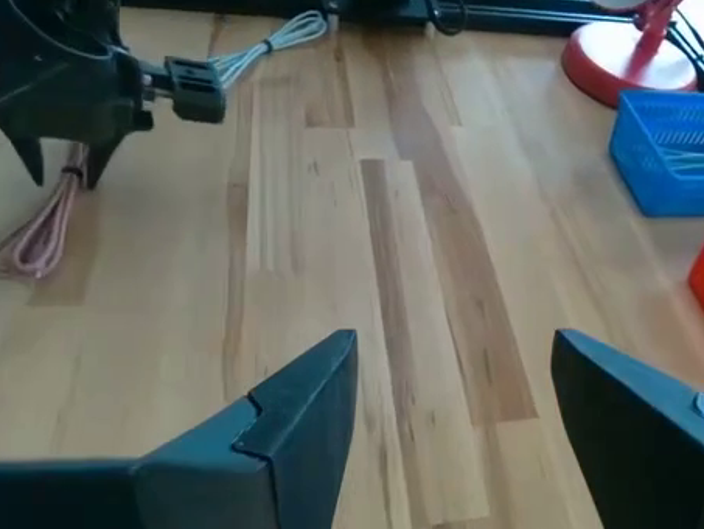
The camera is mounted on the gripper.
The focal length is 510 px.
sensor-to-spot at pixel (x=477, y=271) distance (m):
0.362
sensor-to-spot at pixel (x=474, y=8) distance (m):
0.568
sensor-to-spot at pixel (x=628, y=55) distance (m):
0.514
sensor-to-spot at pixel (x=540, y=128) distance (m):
0.470
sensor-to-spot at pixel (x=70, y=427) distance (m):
0.286
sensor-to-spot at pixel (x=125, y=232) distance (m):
0.365
